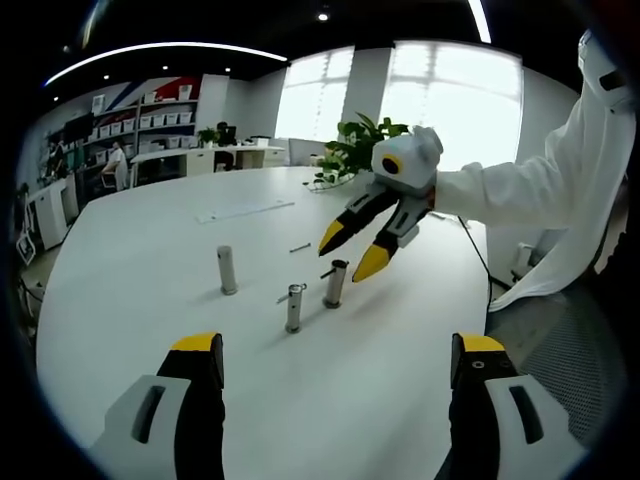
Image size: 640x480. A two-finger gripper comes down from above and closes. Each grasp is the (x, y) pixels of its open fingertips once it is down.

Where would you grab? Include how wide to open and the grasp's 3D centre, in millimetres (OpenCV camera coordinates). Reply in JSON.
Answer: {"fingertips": [[268, 307], [315, 306]], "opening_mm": 51, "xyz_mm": [-44, 68, 218]}

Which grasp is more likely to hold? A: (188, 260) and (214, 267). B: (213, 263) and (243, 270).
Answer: B

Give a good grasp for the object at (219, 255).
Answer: [[212, 271], [241, 268]]

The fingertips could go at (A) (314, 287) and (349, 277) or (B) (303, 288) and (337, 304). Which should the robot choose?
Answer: A

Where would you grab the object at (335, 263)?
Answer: [[319, 272], [347, 294]]

